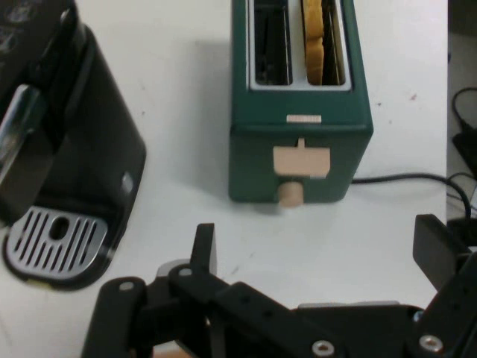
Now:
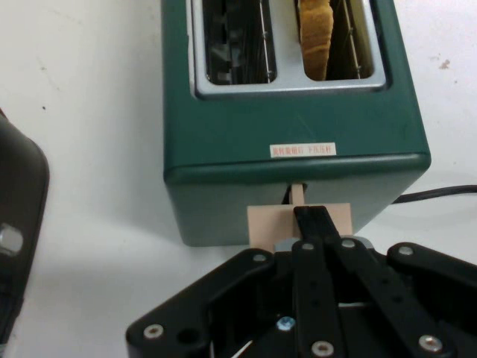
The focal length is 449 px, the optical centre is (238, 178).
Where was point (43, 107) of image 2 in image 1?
[143, 112]
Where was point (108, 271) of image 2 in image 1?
[180, 213]
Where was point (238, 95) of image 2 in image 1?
[271, 91]
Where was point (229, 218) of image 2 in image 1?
[262, 169]
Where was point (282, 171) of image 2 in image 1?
[292, 129]
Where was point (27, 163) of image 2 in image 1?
[137, 141]
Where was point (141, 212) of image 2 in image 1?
[202, 179]
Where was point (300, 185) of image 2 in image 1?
[303, 138]
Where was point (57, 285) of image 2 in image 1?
[148, 219]
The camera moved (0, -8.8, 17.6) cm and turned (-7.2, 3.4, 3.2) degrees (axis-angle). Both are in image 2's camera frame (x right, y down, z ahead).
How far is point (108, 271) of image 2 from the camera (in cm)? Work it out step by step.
Same point in image 1: (180, 213)
Lens distortion: small
With the camera's turn undone = (180, 213) rotated by (7.2, -3.4, -3.2) degrees = (153, 161)
Parallax in y = 161 - 271 = -110 px
Pixels from centre = 161 - 178 = -17 px
Depth = (focal length * move down - pixels from centre * move ahead) / parallax = (449 * (-8.8) - (-17) * 17.6) / (-110) = (-3951.2 - (-299.2)) / (-110) = -3652 / (-110) = 33.2 cm
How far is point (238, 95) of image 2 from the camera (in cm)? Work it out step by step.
Same point in image 1: (271, 91)
Lens distortion: small
With the camera's turn undone = (271, 91) rotated by (7.2, -3.4, -3.2) degrees = (238, 30)
Parallax in y = 30 - 95 = -65 px
Pixels from centre = 30 - 178 = -148 px
Depth = (focal length * move down - pixels from centre * move ahead) / parallax = (449 * (-8.8) - (-148) * 17.6) / (-65) = (-3951.2 - (-2604.8)) / (-65) = -1346.4 / (-65) = 20.7 cm
